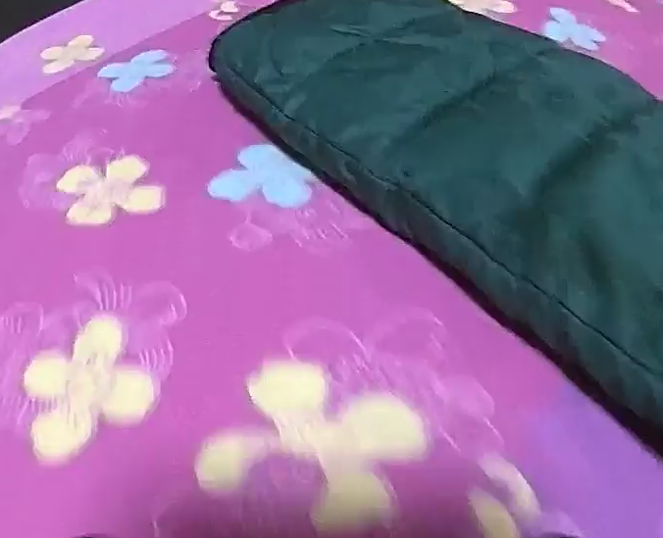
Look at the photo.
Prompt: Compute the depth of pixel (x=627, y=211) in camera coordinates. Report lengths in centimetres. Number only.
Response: 14.7

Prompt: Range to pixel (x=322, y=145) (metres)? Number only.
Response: 0.189

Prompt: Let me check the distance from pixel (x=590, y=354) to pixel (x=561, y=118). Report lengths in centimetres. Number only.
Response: 7.9

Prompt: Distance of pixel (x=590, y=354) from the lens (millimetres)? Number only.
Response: 134

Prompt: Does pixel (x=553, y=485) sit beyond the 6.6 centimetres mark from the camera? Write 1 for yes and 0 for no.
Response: 1

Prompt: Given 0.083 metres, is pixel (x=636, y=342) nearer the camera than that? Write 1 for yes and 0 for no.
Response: 0

